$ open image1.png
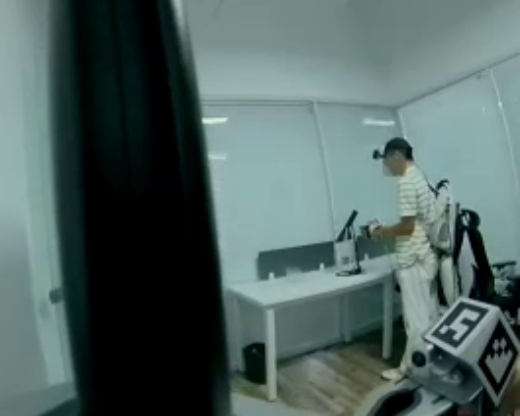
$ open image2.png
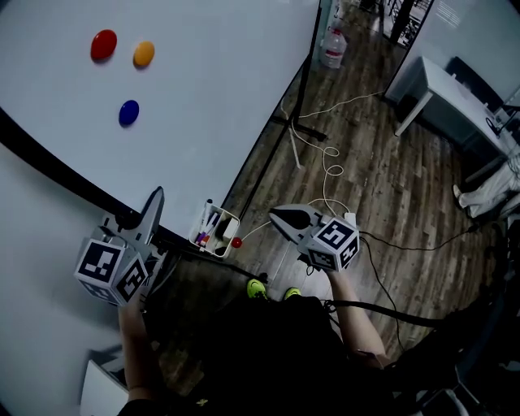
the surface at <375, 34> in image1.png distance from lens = 3.36 meters
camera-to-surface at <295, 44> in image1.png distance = 2.90 meters
